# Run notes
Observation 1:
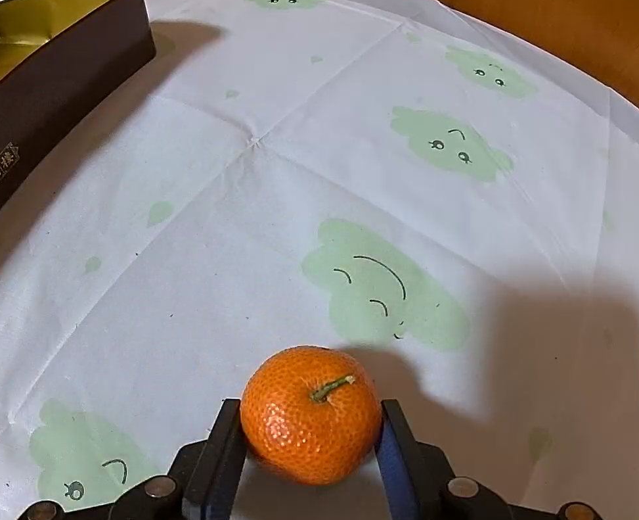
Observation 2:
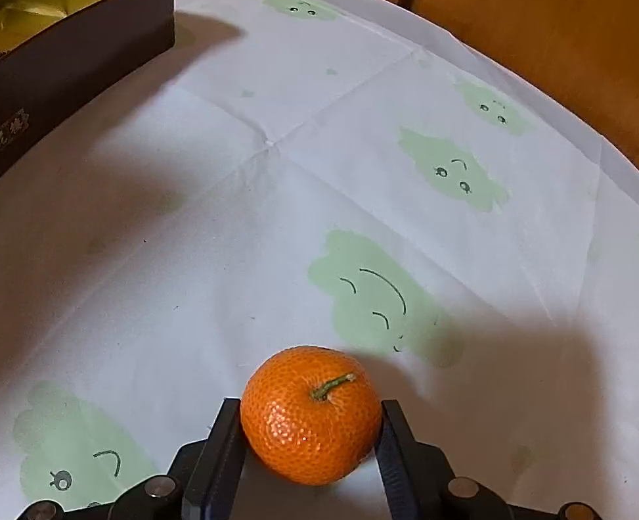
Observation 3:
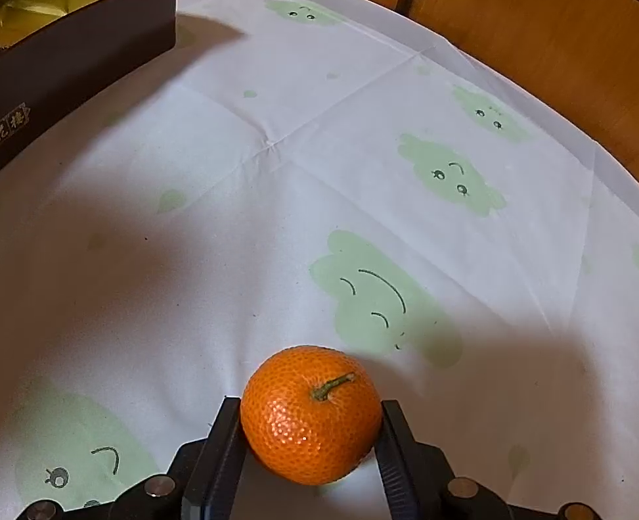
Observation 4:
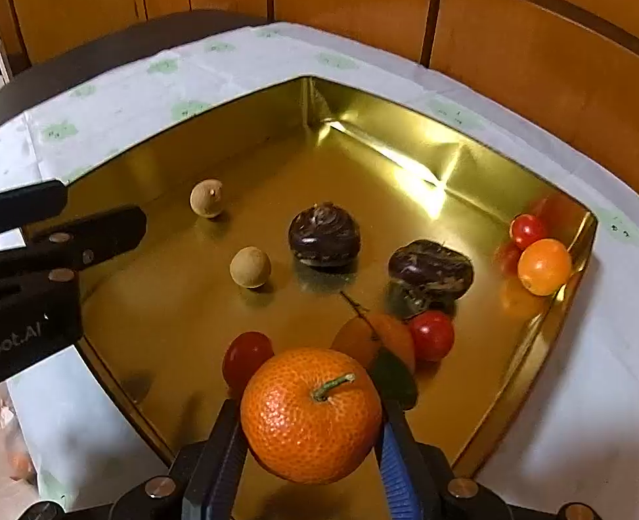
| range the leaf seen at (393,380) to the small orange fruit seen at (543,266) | 0.133 m |
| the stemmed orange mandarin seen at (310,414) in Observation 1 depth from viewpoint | 0.094 m |
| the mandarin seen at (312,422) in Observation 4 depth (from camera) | 0.093 m |
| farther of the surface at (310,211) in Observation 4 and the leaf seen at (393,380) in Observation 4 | the surface at (310,211) in Observation 4 |
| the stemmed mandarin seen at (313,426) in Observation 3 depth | 0.092 m |
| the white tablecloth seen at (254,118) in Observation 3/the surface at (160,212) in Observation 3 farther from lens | the white tablecloth seen at (254,118) in Observation 3 |
